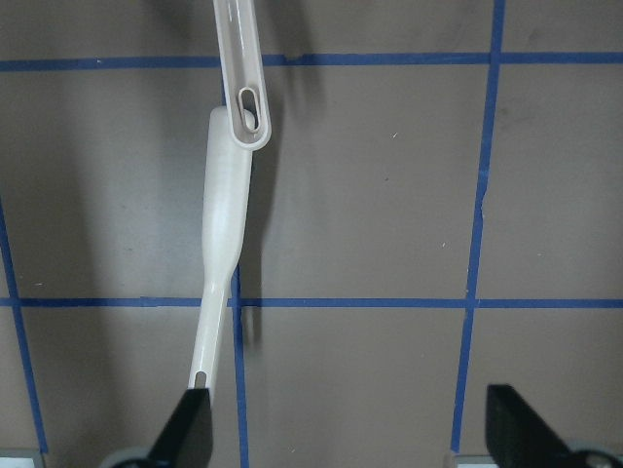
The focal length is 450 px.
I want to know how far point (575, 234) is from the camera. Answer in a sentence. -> In this image, the depth of point (575, 234) is roughly 0.449 meters.
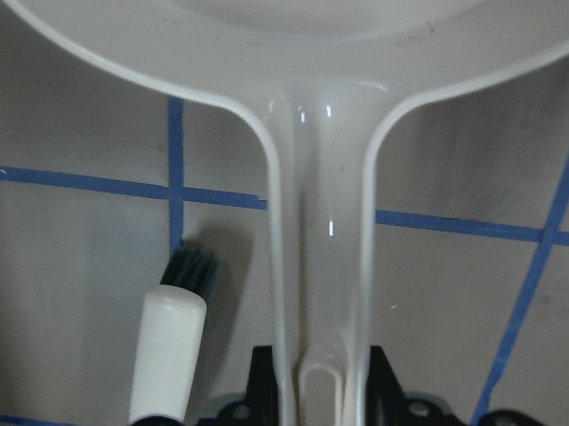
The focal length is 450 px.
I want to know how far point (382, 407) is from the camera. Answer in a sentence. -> In this image, the depth of point (382, 407) is roughly 0.124 meters.
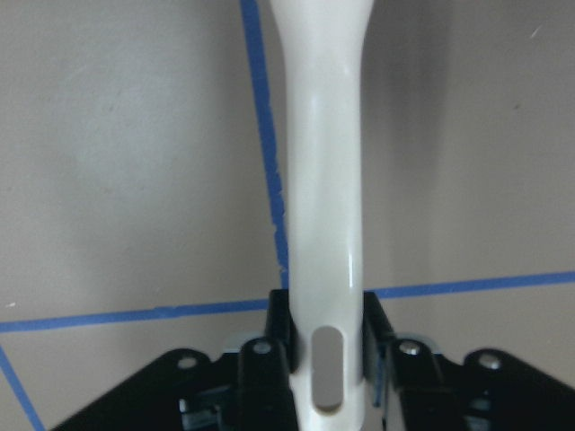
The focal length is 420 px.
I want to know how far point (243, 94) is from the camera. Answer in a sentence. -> In this image, the depth of point (243, 94) is roughly 0.247 meters.
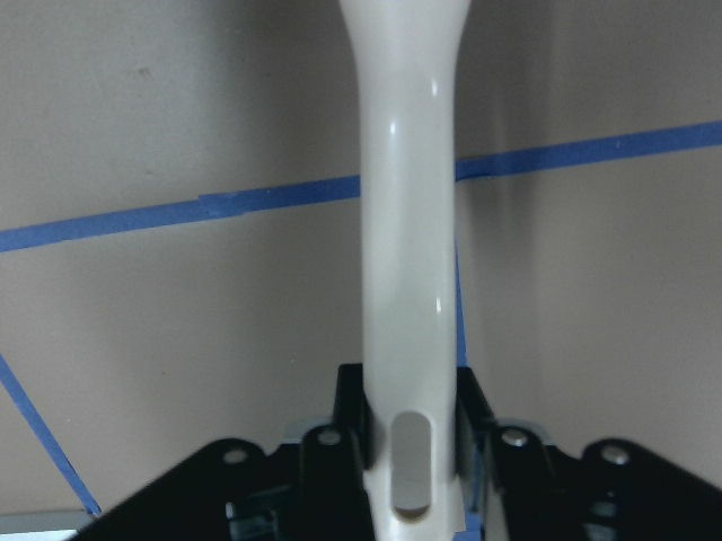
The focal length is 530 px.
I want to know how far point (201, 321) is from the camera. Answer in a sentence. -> In this image, the depth of point (201, 321) is roughly 0.258 meters.
